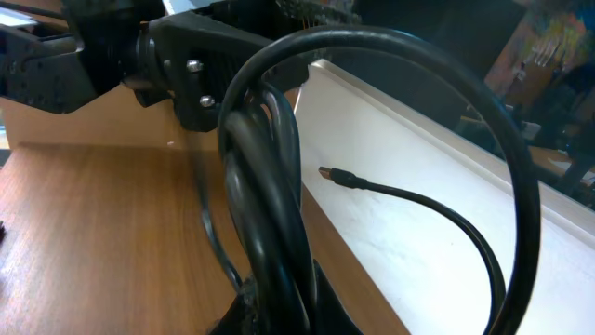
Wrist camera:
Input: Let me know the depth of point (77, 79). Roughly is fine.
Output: 24cm.
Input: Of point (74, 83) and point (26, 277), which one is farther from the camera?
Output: Point (26, 277).
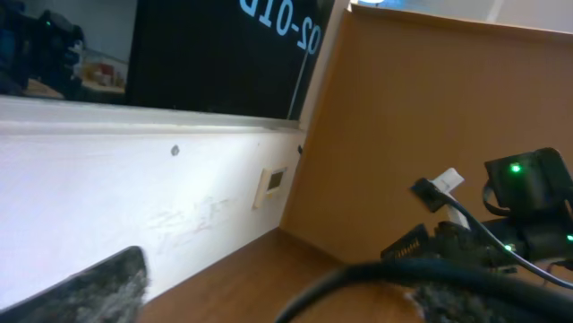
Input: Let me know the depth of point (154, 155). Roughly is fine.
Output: 48cm.
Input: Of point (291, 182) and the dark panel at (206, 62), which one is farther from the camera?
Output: Point (291, 182).
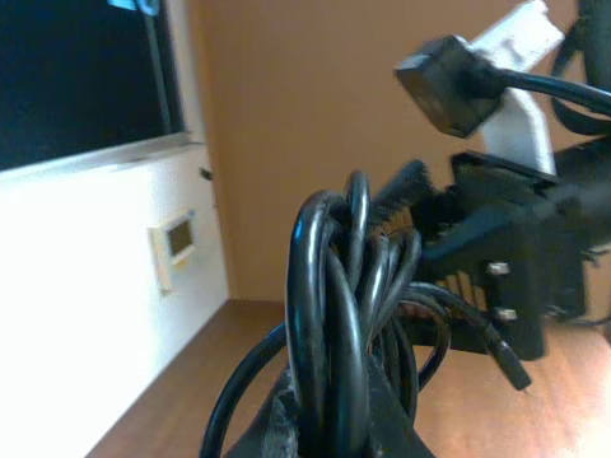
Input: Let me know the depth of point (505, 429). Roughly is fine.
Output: 56cm.
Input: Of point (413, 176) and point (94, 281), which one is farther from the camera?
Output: Point (94, 281).
